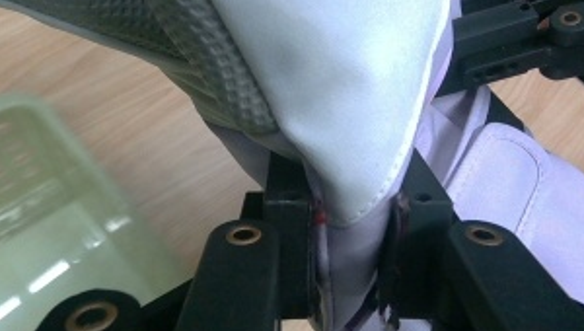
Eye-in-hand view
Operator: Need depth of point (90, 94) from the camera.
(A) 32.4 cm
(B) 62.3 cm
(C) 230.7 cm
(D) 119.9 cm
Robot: A
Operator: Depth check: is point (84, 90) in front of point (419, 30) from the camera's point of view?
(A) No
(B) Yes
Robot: A
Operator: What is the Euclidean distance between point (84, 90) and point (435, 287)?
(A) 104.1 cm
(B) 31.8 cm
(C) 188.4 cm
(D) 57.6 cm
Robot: B
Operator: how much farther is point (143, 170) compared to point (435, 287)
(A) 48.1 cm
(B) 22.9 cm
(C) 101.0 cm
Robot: B
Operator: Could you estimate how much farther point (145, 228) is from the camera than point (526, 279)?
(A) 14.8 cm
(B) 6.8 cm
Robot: A
